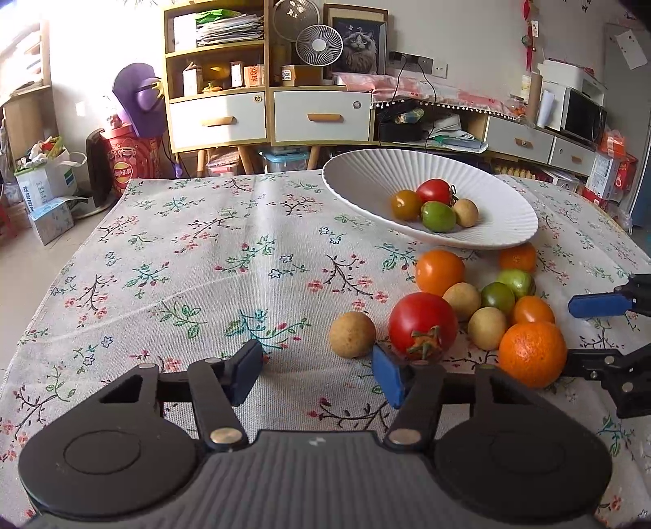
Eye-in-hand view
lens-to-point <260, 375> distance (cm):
15.1
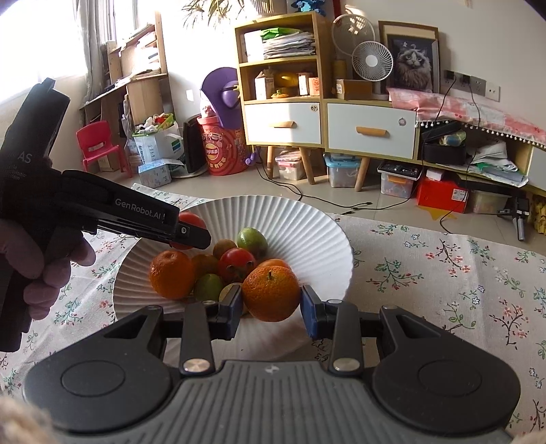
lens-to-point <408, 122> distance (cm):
78.8
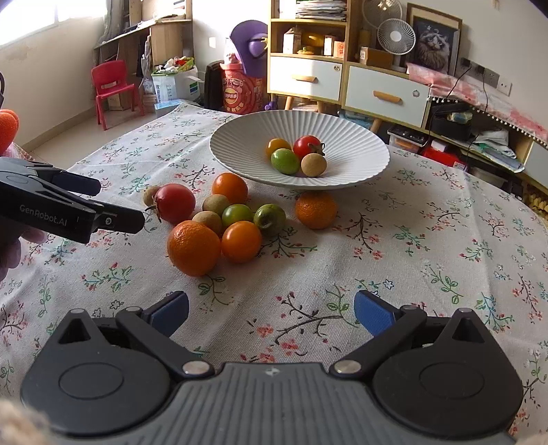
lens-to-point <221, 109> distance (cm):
144.7
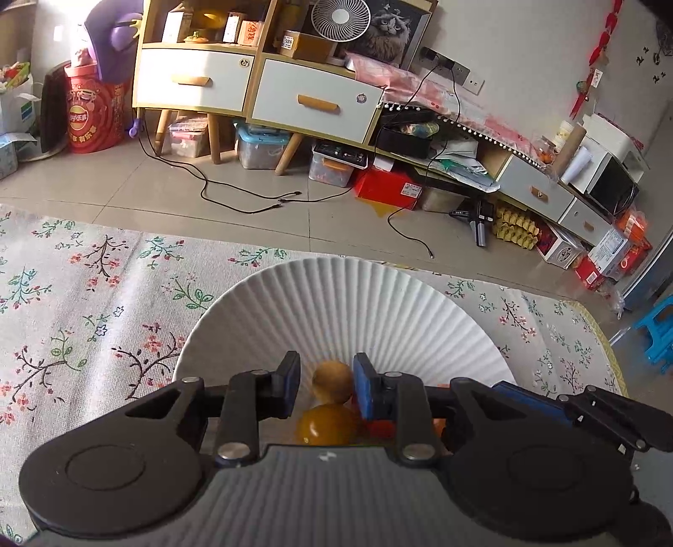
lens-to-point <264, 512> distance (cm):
4.3
